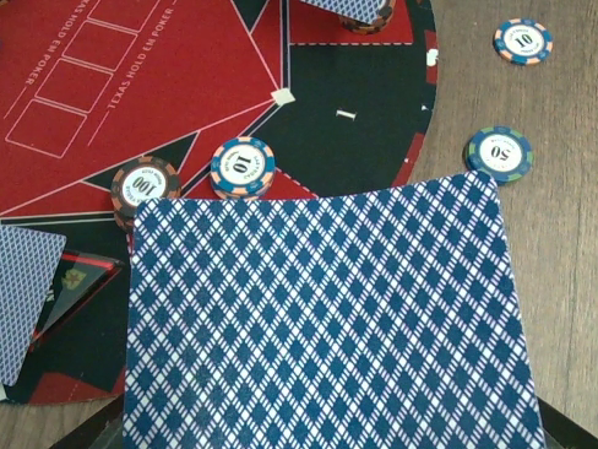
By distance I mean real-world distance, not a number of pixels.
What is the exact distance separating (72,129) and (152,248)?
29.4cm

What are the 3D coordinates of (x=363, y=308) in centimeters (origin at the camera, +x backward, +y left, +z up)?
(-7.4, -1.0, -1.3)

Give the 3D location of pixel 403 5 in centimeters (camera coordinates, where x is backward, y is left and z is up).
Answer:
(-35.1, -7.7, 16.2)

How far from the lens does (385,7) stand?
1.104 feet

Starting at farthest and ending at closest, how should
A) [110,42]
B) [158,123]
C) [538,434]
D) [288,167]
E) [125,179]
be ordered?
[110,42] → [158,123] → [288,167] → [125,179] → [538,434]

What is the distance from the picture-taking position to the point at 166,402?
0.070m

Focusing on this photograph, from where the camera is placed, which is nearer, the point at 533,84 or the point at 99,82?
the point at 533,84

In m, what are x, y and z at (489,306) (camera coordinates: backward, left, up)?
(-0.071, -0.029, -0.012)

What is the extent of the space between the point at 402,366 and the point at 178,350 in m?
0.034

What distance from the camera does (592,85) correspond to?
1.041 feet

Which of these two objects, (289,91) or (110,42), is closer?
(289,91)

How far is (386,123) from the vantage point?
31.5 centimetres

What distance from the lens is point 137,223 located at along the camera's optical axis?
0.262ft

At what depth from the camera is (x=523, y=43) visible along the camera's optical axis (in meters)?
0.331

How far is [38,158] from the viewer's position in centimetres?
32.6

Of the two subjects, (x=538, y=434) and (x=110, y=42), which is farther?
(x=110, y=42)

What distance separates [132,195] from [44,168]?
0.084 metres

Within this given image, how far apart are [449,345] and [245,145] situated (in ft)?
0.825

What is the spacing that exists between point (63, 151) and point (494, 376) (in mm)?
327

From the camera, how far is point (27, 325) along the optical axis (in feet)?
0.890

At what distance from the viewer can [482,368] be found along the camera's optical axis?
0.068 m

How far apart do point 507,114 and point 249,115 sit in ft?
0.568

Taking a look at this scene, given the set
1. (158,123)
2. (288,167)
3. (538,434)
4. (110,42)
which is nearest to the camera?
(538,434)
